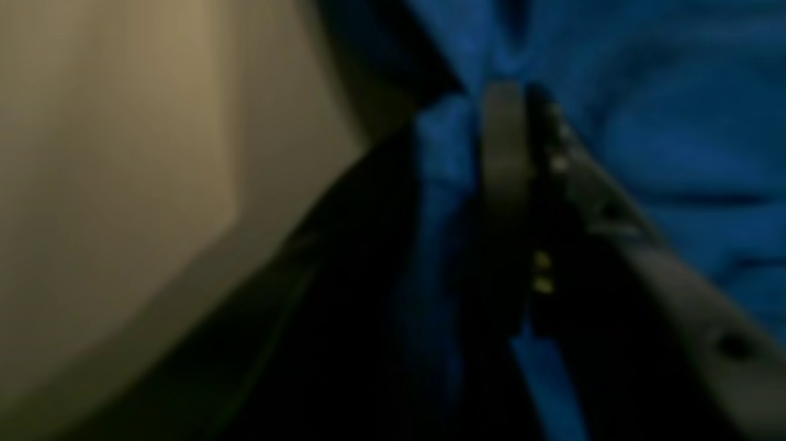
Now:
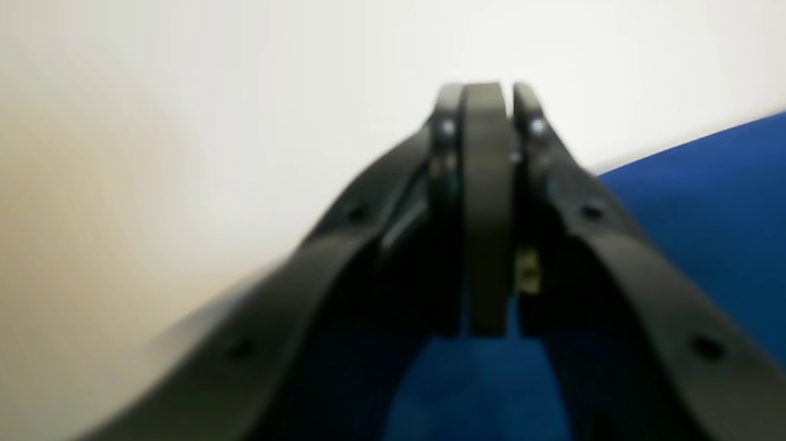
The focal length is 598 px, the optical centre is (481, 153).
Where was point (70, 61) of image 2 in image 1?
out of view
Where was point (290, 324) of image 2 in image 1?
on the gripper
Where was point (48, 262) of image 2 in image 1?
out of view
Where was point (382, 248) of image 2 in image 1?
on the gripper
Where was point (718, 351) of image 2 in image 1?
on the gripper
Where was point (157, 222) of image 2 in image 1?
out of view
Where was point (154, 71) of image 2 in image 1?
out of view
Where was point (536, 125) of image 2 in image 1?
on the gripper
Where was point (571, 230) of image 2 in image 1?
on the gripper
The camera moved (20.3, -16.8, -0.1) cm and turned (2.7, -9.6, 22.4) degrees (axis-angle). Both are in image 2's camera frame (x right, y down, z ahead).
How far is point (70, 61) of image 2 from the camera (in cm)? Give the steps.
Same point in image 1: out of view, so can't triangulate
Depth by eye: about 20.3 cm
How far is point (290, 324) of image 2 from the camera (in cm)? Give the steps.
Same point in image 1: it moves with the camera, so can't triangulate
Depth by eye: about 6.5 cm
